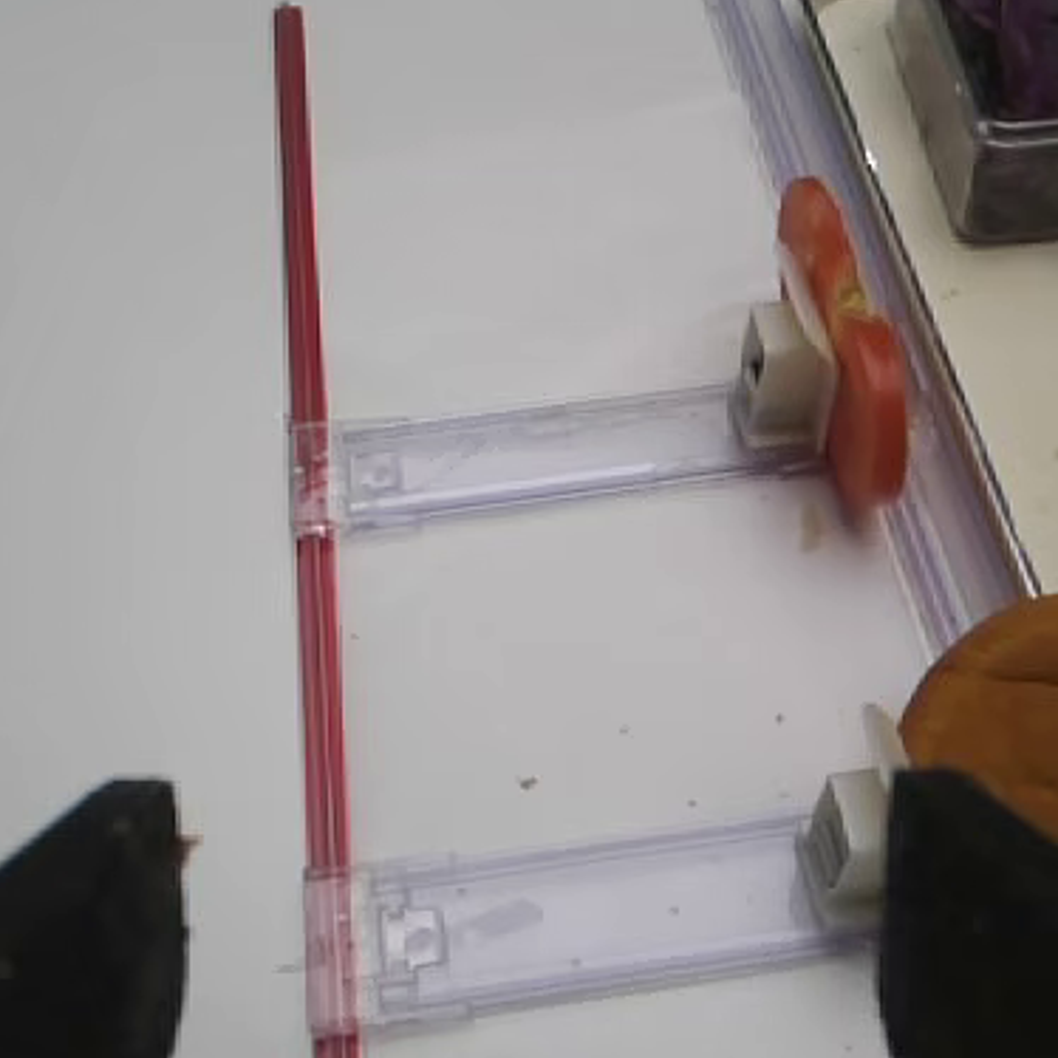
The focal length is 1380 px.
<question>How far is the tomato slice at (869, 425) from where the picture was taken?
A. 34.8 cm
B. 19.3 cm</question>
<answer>A</answer>
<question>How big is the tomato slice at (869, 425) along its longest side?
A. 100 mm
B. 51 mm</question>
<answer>B</answer>
